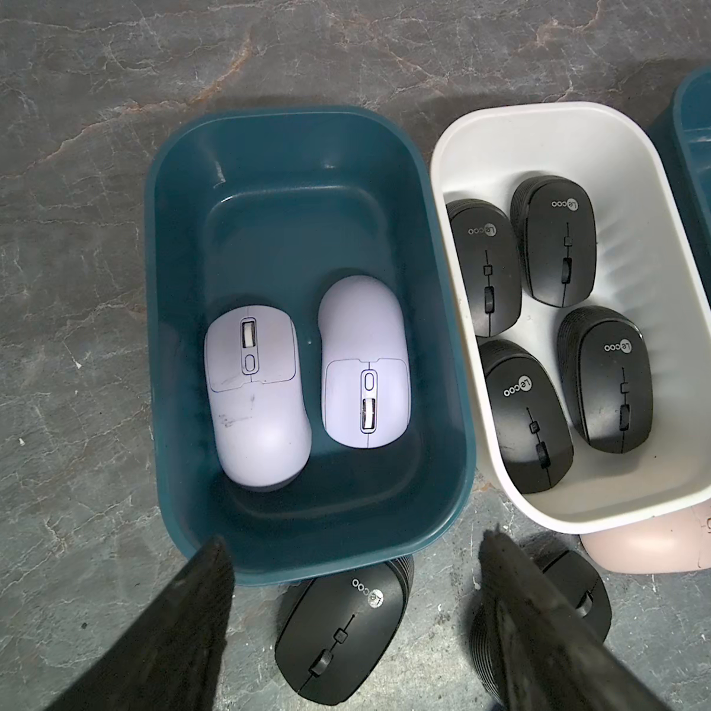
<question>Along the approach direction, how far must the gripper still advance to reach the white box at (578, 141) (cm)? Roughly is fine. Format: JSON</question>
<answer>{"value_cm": 26}</answer>
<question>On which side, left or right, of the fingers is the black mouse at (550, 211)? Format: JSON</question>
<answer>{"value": "right"}</answer>
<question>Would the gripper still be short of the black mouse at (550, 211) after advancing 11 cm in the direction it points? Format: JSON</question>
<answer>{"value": true}</answer>
